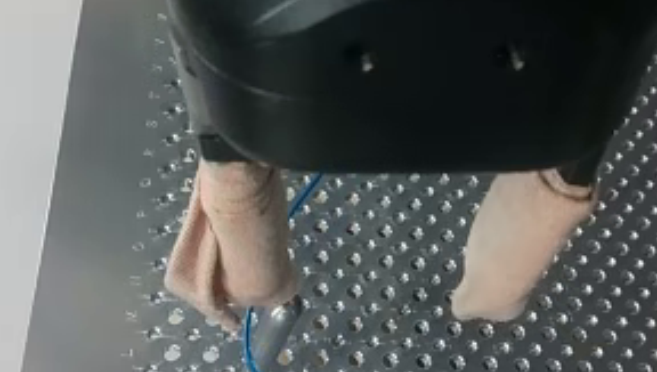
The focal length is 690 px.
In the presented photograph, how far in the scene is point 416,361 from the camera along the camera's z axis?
15.37 inches

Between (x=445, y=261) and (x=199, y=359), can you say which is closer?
(x=199, y=359)

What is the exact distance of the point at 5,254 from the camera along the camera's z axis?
0.374 meters

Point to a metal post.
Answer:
[263,350]

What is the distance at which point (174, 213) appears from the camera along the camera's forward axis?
1.318ft

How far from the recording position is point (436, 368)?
0.387 meters

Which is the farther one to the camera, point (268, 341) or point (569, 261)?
point (569, 261)

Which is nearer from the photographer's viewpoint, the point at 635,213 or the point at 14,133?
the point at 14,133

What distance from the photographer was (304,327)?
0.383 m

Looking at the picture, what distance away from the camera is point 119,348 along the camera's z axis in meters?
0.360

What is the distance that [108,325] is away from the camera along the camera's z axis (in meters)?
0.365

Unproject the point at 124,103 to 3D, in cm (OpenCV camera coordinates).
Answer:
(-12.4, -5.0, 42.9)

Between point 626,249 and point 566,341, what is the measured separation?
8.3cm

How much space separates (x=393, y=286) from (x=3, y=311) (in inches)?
8.35

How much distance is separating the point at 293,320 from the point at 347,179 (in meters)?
0.209

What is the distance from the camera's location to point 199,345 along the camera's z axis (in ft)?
1.207

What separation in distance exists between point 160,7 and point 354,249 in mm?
207

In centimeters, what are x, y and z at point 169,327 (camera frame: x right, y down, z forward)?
(-8.5, 7.6, 36.9)
